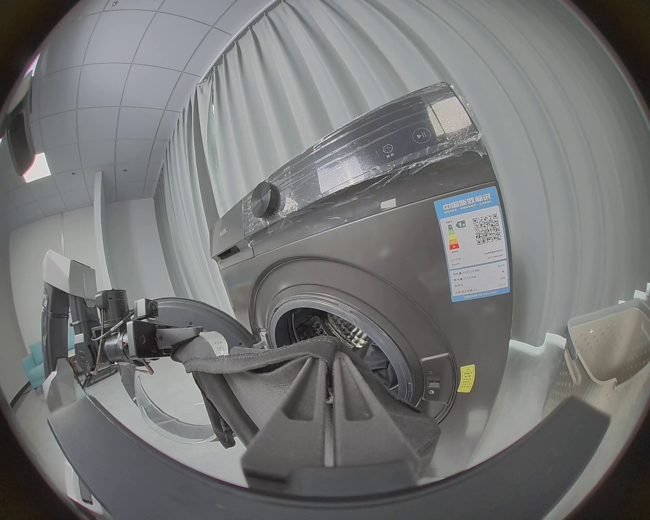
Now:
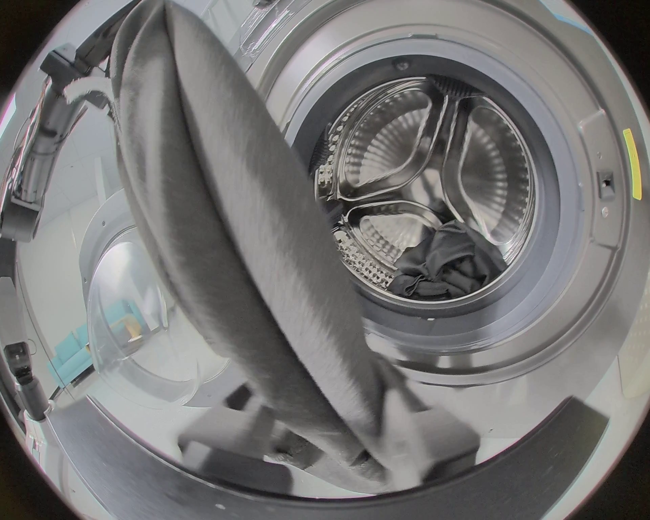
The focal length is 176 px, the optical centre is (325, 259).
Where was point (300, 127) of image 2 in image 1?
[284, 314]
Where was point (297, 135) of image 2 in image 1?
[282, 316]
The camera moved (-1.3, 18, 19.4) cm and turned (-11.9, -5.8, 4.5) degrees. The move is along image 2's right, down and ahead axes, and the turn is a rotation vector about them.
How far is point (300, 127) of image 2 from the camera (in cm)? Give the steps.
Same point in image 1: (284, 314)
Lens distortion: too large to triangulate
Depth by eye ≈ 15.9 cm
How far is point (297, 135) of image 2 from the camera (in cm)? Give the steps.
Same point in image 1: (282, 316)
Lens distortion: too large to triangulate
Depth by eye ≈ 16.6 cm
